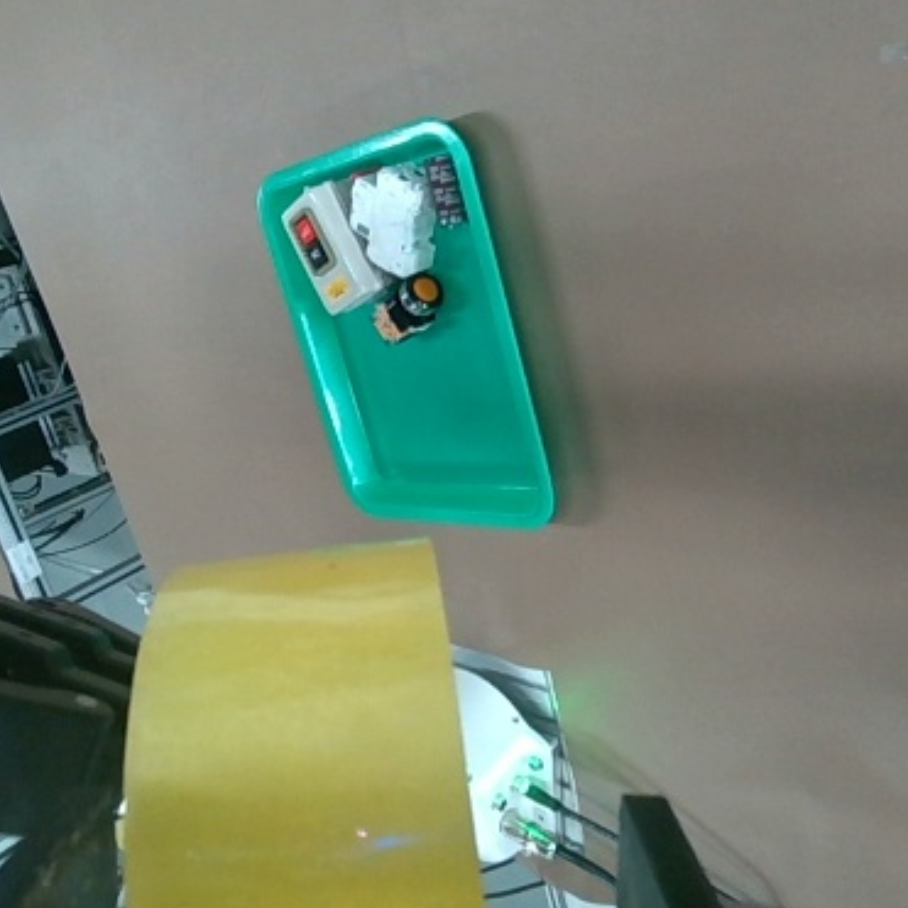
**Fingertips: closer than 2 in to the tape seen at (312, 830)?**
yes

